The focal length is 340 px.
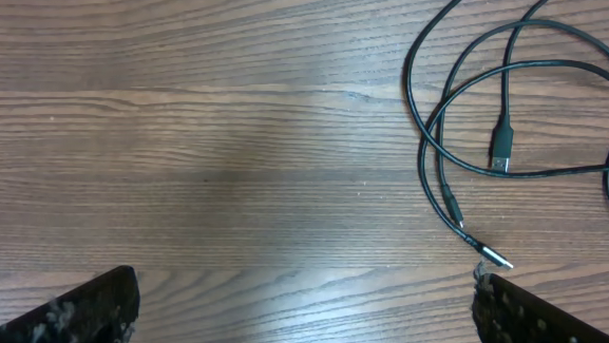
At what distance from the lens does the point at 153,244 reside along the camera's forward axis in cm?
31.3

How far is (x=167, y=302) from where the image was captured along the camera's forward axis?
321 millimetres

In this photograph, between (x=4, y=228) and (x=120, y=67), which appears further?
(x=4, y=228)

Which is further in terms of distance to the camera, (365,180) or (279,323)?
(279,323)

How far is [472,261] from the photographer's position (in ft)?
1.02

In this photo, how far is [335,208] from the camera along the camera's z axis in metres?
0.30

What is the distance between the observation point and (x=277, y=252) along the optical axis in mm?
312

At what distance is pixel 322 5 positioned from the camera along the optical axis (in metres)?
0.28

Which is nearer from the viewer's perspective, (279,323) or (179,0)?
(179,0)

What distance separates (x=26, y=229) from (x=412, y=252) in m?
0.35

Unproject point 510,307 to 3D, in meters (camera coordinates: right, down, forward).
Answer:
(0.048, 0.032, 0.079)

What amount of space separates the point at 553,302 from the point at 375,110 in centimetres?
24.7

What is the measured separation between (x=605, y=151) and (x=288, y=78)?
284 mm

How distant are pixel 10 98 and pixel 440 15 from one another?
0.37 metres

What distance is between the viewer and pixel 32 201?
309 millimetres

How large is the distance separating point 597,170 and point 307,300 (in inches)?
11.14

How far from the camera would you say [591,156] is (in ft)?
0.96

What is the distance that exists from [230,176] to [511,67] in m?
0.26

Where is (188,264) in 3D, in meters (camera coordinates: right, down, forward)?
(-0.106, 0.085, 0.315)

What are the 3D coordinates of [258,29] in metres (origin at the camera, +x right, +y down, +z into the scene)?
(-0.038, -0.118, 0.283)

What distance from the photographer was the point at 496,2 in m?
0.28
